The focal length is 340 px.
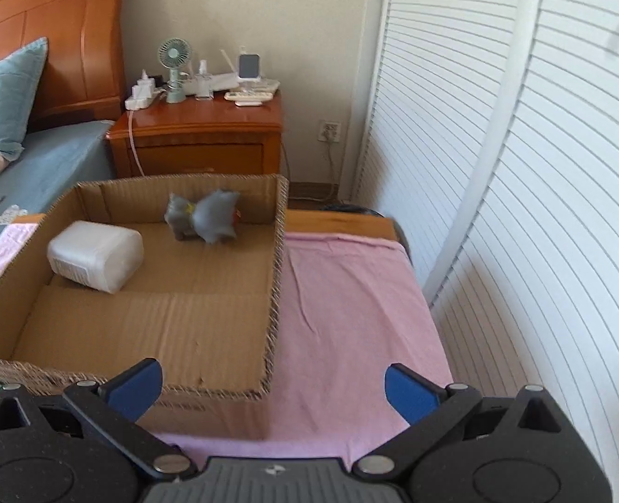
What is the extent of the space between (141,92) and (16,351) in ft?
2.986

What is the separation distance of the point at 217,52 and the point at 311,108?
0.401 m

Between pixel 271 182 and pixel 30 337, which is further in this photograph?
pixel 271 182

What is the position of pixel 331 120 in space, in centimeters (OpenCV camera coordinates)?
(9.1, -50.0, 125.6)

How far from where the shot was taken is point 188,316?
275 millimetres

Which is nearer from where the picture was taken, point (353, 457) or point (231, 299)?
point (353, 457)

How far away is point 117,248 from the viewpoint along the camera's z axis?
11.00 inches

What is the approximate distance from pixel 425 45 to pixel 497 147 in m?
0.436

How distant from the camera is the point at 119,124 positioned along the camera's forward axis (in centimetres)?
82.1

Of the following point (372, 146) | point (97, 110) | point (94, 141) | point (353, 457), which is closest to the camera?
point (353, 457)

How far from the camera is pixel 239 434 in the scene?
201 mm

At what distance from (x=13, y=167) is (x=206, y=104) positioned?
591mm

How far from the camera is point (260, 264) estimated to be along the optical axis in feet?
1.106

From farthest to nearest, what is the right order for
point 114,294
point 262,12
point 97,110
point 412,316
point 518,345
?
point 262,12, point 97,110, point 518,345, point 412,316, point 114,294

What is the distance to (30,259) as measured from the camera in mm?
258

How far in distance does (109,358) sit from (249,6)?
3.784 feet

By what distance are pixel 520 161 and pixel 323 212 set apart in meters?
0.293

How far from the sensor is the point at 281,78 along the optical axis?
1.125 meters

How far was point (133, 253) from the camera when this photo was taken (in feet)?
0.991

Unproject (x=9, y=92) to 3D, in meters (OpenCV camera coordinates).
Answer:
(-0.854, -0.506, 0.644)

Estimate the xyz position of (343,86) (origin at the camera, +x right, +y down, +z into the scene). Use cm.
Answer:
(13.7, -60.6, 116.8)

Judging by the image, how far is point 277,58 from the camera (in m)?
1.073

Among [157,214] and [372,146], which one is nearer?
[157,214]
